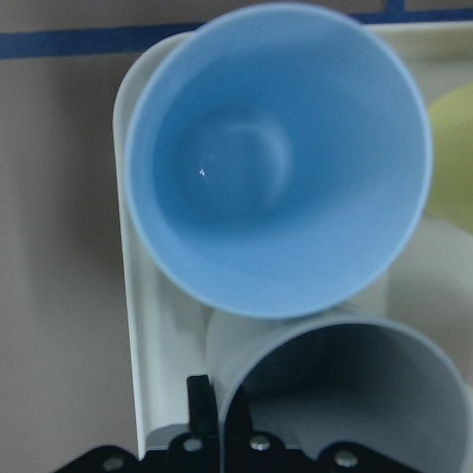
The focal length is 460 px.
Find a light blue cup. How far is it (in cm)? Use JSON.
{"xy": [279, 154], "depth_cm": 19.0}
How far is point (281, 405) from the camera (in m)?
0.202
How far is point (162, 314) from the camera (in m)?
0.205
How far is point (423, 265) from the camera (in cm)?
20.5
